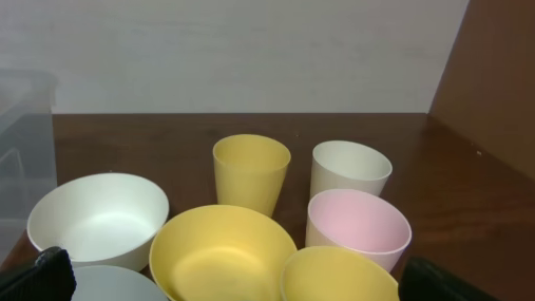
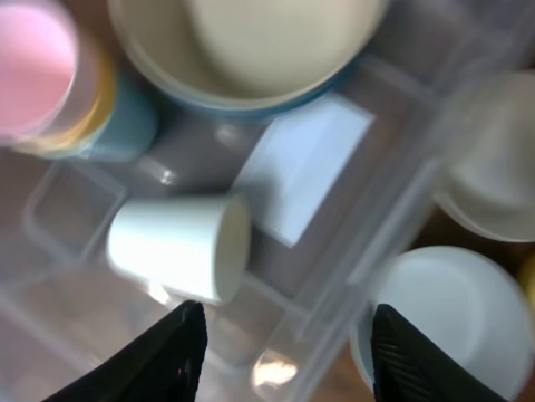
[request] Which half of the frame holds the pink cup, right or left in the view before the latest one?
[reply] right
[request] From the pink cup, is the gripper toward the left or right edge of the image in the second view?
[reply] right
